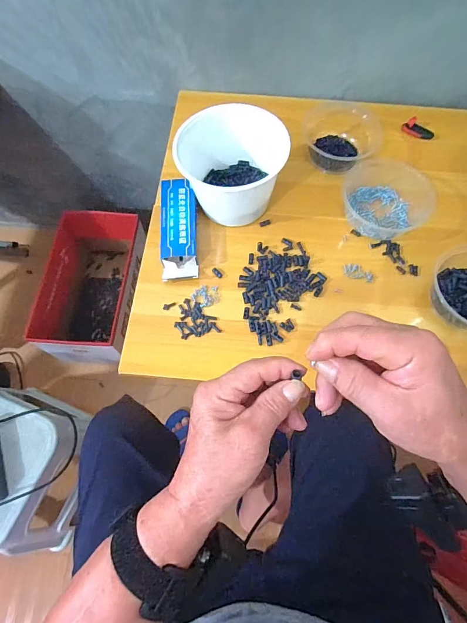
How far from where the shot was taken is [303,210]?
0.60 metres

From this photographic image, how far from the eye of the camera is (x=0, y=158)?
0.98 metres

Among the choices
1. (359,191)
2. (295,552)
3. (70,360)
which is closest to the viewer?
(295,552)

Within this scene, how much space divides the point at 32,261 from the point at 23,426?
66.6cm

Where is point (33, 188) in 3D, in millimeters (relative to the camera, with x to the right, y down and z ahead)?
(-599, -369, 1051)

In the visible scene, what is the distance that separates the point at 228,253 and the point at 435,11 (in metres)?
0.51

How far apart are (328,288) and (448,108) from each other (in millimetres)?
468

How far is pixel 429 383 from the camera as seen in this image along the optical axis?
218 mm

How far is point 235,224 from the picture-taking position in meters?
0.58

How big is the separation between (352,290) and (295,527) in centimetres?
34.1

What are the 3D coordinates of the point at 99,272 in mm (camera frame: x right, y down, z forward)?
(-423, -123, 1110)

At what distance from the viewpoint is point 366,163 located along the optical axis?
63.6cm

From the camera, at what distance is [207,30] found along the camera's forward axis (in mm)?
612

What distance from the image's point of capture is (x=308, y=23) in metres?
0.58

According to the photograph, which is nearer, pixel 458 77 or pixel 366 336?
pixel 366 336

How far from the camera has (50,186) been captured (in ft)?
3.38

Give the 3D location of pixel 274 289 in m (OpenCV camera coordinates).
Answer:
(0.064, -0.034, 0.544)

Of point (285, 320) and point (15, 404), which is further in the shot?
point (15, 404)

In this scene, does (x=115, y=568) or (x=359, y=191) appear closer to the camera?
(x=115, y=568)

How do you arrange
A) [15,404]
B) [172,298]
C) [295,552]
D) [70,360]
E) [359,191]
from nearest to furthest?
[295,552], [172,298], [359,191], [15,404], [70,360]

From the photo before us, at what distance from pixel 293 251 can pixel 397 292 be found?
174 millimetres

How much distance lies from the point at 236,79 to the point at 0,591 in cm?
129.1

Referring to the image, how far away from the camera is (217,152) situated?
596mm
